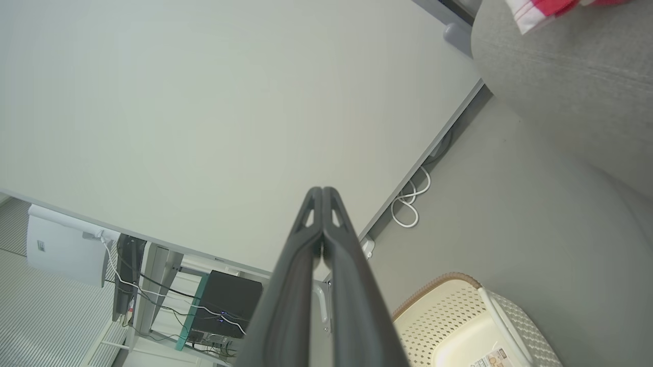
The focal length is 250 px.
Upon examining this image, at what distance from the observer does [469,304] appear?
0.471 metres

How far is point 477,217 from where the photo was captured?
60.0 cm

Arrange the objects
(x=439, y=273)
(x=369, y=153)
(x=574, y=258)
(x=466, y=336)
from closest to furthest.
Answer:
(x=574, y=258) → (x=466, y=336) → (x=439, y=273) → (x=369, y=153)

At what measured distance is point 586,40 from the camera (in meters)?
0.174

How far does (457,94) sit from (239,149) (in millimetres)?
618

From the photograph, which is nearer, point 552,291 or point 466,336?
point 552,291

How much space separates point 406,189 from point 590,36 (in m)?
0.734

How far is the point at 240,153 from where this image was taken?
70.3 centimetres

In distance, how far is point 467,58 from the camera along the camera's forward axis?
0.614m

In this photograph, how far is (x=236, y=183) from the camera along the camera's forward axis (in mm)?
755

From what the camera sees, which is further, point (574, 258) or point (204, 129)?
point (204, 129)

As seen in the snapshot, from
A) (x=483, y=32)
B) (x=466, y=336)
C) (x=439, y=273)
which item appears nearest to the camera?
(x=483, y=32)

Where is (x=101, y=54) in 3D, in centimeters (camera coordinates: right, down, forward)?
(-51.2, -29.5, 54.4)

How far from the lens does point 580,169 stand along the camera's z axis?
436 millimetres

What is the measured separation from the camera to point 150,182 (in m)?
0.731

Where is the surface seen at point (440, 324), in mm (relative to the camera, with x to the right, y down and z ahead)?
(246, 304, 520)

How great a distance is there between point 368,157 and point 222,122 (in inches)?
16.42

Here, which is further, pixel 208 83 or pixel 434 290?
pixel 208 83

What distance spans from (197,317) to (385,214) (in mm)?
1608

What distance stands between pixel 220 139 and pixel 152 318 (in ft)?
4.862

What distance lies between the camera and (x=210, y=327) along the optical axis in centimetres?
172.2

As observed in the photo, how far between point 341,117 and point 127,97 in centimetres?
54.1

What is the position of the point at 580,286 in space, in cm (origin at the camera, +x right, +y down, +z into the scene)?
(41.4, 16.8, 37.7)
